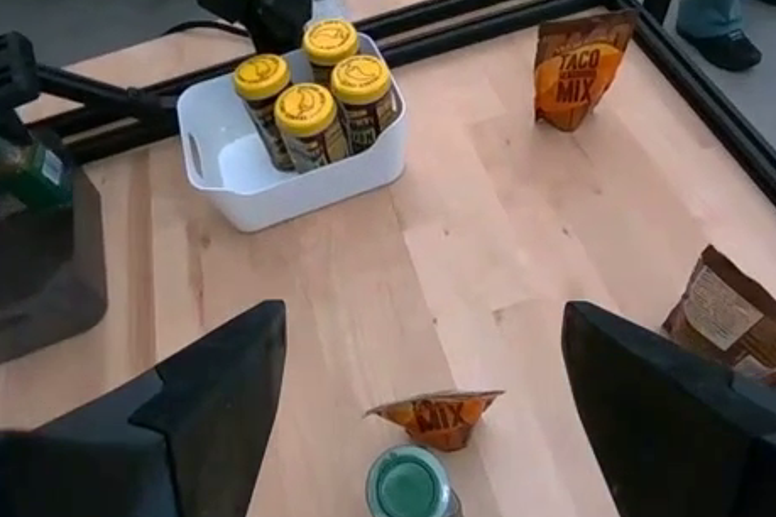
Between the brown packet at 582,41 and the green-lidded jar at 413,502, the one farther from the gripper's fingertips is the brown packet.
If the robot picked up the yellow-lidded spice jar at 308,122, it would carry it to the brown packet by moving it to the right in the frame.
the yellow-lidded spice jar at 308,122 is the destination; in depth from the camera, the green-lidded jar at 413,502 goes farther
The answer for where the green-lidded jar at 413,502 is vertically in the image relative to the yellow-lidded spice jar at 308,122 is down.
